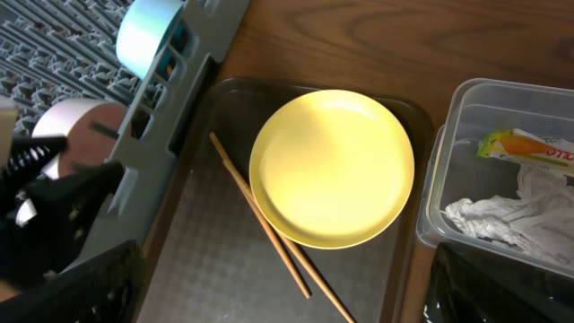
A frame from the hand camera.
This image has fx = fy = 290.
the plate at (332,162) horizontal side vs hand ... Right
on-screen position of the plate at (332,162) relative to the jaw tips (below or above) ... Above
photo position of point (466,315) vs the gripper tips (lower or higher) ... Lower
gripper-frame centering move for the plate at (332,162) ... 0.056 meters to the right, 0.076 meters down
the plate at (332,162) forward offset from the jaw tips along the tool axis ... 0.245 meters
